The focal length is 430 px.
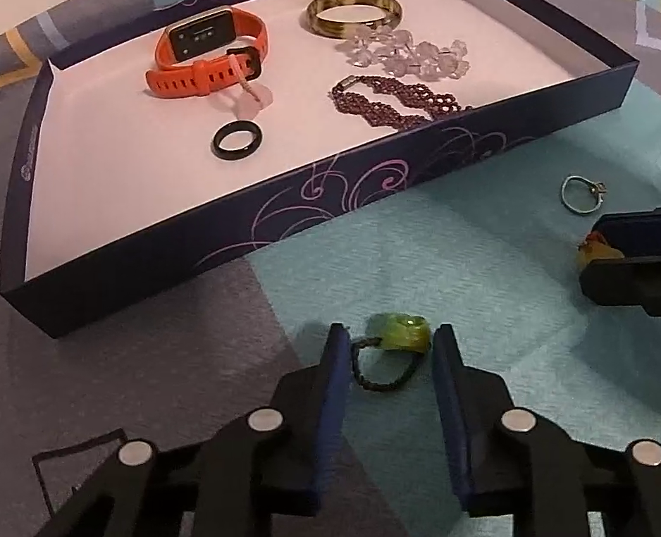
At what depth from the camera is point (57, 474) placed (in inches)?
4.34

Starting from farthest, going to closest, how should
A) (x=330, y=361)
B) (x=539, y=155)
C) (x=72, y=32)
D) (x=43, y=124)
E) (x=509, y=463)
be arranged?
(x=72, y=32)
(x=43, y=124)
(x=539, y=155)
(x=330, y=361)
(x=509, y=463)

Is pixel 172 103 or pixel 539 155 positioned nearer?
pixel 539 155

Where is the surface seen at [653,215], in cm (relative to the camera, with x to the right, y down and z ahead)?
(11.0, -1.6, 11.8)

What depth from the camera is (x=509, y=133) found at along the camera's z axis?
0.529 ft

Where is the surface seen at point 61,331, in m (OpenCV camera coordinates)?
(-0.100, 0.025, 0.136)

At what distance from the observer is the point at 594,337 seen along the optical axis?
0.403 ft

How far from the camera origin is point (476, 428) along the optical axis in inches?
3.07

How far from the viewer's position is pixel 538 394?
0.380ft

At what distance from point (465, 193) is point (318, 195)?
0.194 feet

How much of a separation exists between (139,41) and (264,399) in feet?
0.758

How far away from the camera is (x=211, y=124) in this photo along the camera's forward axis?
0.192 meters

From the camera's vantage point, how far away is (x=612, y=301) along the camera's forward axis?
12.2 centimetres

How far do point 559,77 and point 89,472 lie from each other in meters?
0.284

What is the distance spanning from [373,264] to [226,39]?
0.179m

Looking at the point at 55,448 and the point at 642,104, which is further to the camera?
the point at 642,104

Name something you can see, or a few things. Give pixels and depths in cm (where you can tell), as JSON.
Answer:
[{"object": "orange watch", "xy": [209, 51]}, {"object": "green-stone ring", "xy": [396, 340]}, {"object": "black ring", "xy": [239, 140]}, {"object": "bangle", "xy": [354, 12]}, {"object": "dark blue tray", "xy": [315, 213], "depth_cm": 15.1}, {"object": "silver ring", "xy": [583, 193]}]

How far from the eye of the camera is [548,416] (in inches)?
4.39
